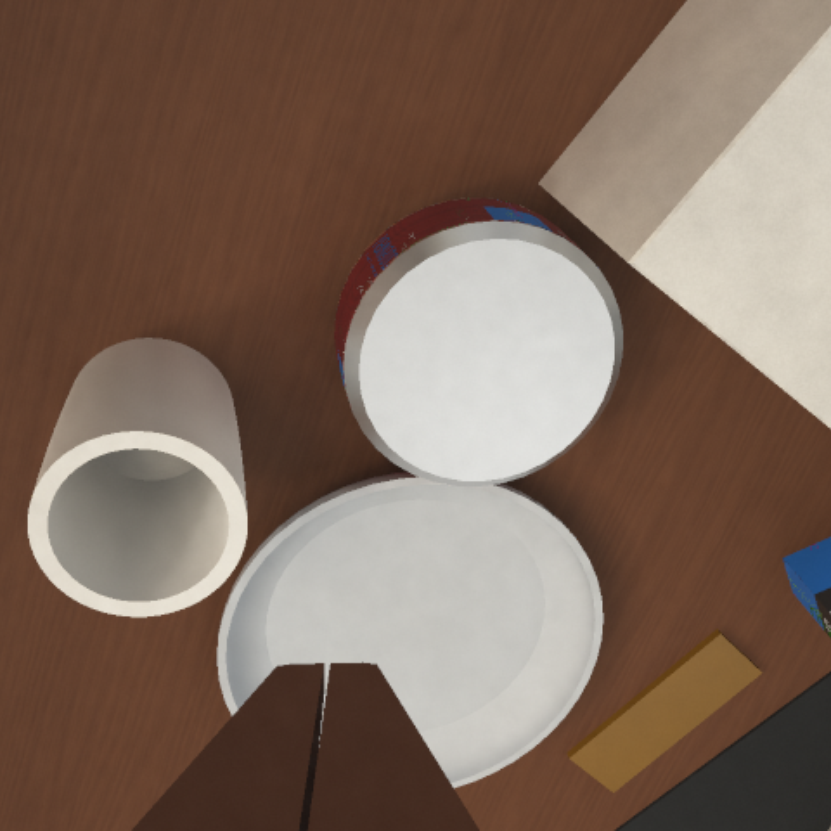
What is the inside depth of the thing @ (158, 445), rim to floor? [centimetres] 6.6
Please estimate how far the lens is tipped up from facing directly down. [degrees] 27
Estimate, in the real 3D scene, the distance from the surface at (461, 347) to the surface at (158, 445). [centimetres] 9.3
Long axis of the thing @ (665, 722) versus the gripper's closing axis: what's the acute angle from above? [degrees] 43
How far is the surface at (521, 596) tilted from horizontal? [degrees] 0
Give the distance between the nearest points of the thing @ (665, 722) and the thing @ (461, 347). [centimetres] 12.4
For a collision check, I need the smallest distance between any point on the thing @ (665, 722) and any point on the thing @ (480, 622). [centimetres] 3.0
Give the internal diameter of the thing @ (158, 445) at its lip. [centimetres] 4.6
